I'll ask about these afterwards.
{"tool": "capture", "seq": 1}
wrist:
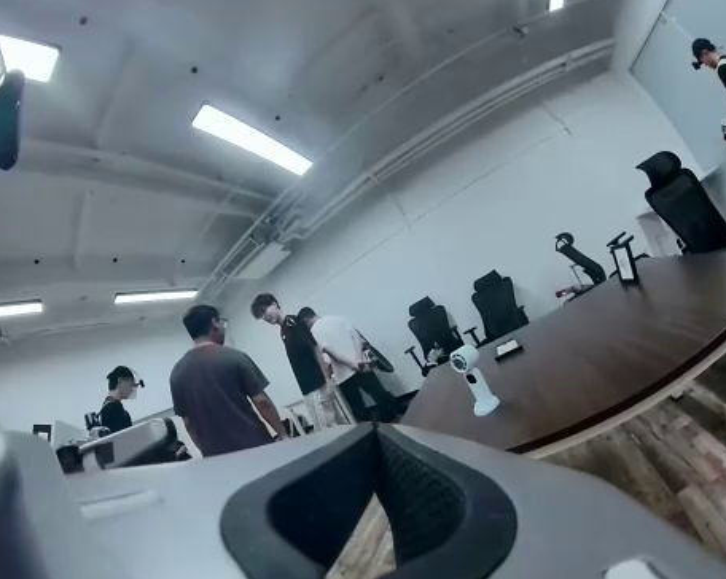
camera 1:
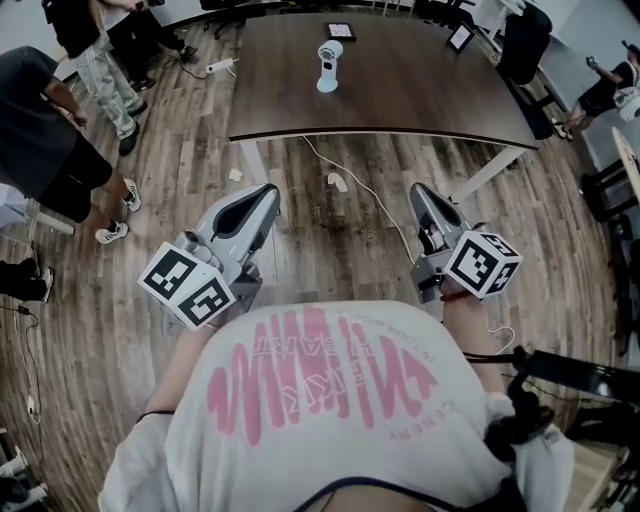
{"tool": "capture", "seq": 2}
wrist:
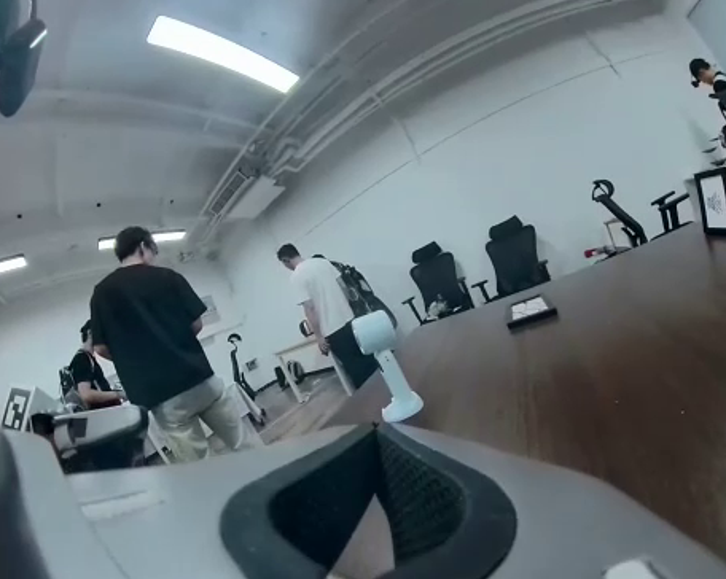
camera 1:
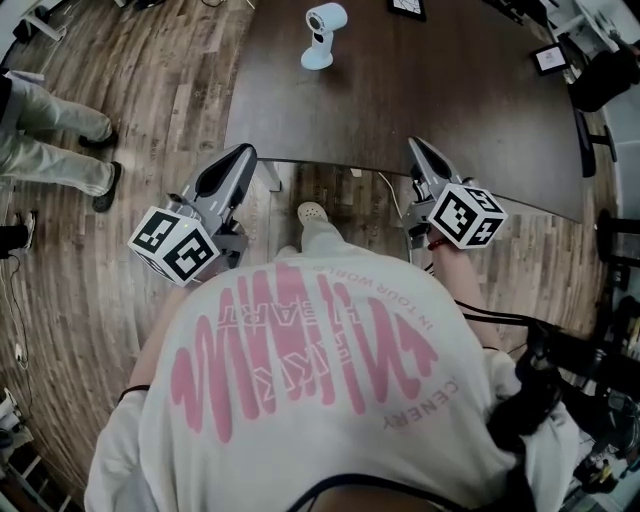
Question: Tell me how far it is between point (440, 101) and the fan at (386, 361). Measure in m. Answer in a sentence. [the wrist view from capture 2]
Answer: The vector from point (440, 101) to the fan at (386, 361) has a length of 3.06m.

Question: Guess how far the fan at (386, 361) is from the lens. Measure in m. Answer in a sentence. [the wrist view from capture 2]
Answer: Seen from the camera, the fan at (386, 361) lies at a depth of 0.38m.

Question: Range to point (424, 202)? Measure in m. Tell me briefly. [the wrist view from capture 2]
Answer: The z-distance from the camera to point (424, 202) is 2.61m.

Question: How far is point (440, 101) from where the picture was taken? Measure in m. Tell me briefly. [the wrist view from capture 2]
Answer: The depth at point (440, 101) is 2.28m.

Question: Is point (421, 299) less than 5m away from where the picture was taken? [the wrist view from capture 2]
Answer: yes

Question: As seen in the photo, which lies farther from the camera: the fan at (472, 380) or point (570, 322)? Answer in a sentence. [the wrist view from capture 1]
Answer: Ranking the fan at (472, 380) and point (570, 322) by depth, the farther comes out as point (570, 322).

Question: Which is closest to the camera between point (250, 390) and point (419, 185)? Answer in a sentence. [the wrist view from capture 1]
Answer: Of point (250, 390) and point (419, 185), nearest the camera position is point (250, 390).

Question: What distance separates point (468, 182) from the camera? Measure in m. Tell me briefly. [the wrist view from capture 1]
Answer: The camera is separated from point (468, 182) by 2.80m.

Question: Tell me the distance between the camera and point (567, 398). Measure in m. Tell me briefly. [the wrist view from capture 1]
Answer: The picture puts point (567, 398) at a depth of 0.37m.

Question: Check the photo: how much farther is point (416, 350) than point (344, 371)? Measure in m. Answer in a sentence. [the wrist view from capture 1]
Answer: The additional distance from the camera to point (416, 350), beyond point (344, 371), is 0.72m.

